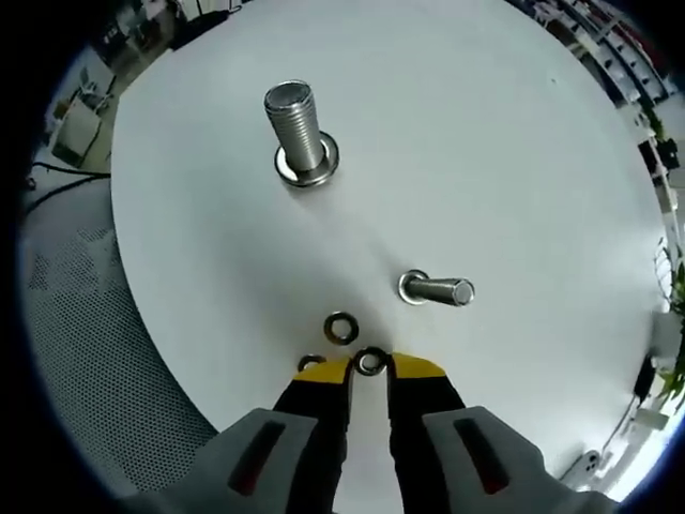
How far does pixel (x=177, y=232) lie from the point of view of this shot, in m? 0.123 m.
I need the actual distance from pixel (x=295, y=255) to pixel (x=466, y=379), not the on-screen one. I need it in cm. 13.6 cm.
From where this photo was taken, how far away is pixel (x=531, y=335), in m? 0.129 m.
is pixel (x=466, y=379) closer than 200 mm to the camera Yes.
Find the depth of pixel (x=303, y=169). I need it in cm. 11.3 cm.
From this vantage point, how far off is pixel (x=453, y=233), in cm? 13.2 cm.
